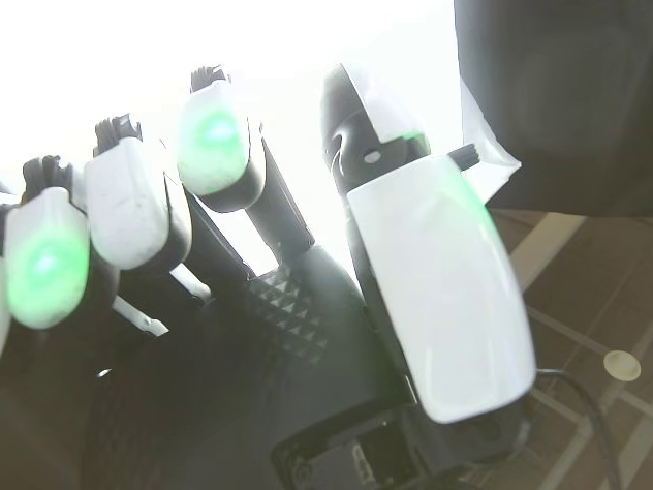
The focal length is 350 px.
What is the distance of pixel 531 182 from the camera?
74.6 cm

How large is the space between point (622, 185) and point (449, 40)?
0.599m

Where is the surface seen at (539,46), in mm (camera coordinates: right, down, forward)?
(336, -314, 539)

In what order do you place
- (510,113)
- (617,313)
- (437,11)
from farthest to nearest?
(617,313) > (510,113) > (437,11)

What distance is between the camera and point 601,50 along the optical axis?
55.2cm

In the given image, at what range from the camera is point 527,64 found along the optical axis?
556mm

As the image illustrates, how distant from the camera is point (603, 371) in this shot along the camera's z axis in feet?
5.446

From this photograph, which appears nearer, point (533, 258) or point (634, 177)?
point (634, 177)

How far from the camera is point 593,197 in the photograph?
0.793m

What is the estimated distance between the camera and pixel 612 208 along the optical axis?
821mm

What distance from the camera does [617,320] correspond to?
5.811 feet

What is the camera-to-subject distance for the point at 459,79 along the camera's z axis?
0.534m

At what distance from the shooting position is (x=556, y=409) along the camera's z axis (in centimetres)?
166.5

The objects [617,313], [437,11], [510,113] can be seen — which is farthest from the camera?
[617,313]

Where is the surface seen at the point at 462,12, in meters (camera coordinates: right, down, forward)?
(0.198, -0.337, 0.506)

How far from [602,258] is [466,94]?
2.046m

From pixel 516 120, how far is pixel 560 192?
10.71 inches

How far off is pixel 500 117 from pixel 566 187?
0.291m

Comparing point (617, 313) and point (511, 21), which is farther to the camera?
point (617, 313)

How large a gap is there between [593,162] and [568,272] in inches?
63.31

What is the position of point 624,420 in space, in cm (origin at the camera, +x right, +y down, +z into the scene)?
(147.0, 85.7, 151.5)

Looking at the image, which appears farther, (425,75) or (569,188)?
(569,188)

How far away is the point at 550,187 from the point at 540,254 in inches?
60.78
